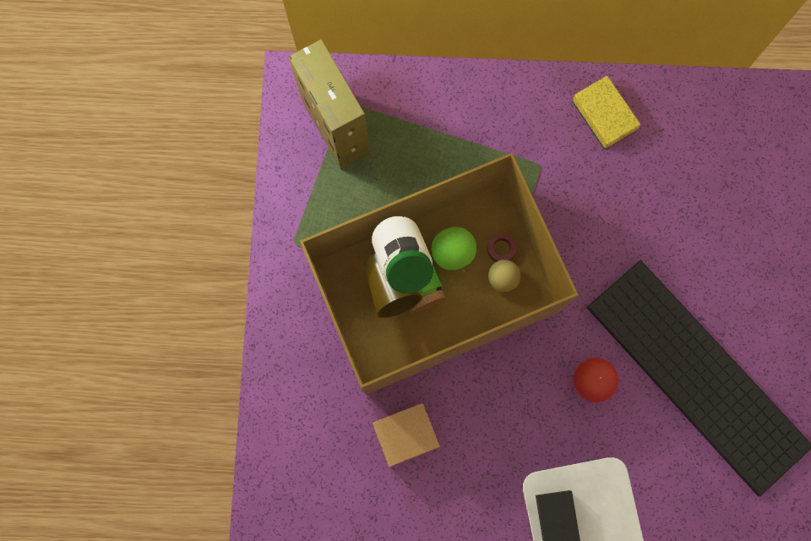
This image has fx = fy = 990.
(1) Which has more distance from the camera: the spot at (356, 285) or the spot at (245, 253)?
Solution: the spot at (245, 253)
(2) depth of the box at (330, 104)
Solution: about 161 centimeters
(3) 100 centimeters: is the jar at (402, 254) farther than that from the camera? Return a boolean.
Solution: true
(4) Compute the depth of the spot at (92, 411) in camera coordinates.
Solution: about 265 centimeters
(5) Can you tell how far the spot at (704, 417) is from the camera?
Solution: about 171 centimeters
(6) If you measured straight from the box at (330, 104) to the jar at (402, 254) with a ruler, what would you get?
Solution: about 28 centimeters
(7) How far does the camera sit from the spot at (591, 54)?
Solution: about 232 centimeters
